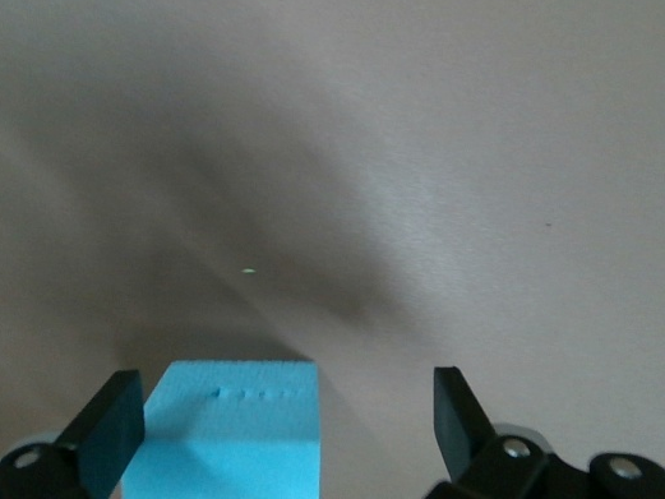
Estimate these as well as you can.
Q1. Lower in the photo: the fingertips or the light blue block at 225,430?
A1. the light blue block at 225,430

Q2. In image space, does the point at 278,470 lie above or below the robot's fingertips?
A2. below

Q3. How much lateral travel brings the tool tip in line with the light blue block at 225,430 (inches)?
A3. left: 0.7 inches

